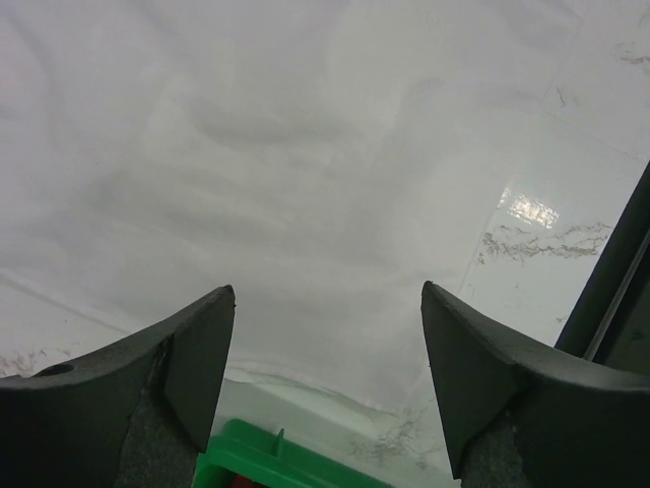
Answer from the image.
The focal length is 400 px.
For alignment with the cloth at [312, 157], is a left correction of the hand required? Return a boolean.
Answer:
true
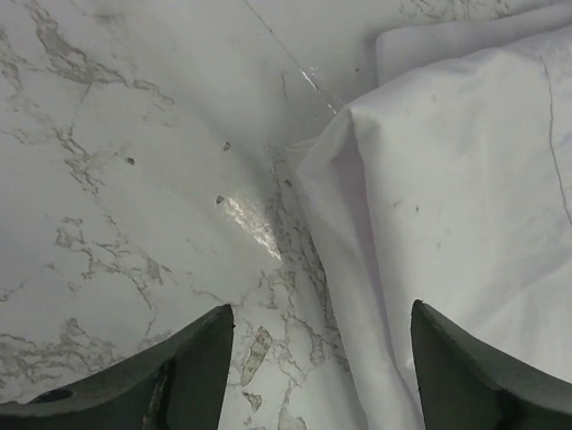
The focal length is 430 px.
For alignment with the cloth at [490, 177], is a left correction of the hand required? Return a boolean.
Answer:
false
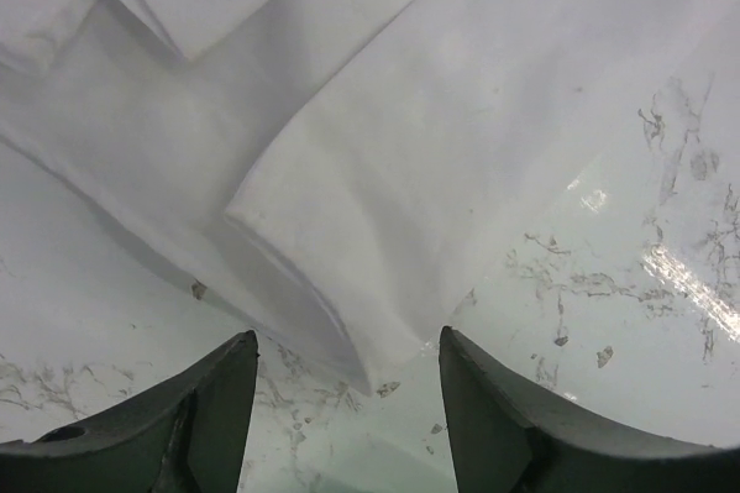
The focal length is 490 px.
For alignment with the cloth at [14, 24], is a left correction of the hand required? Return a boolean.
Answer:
true
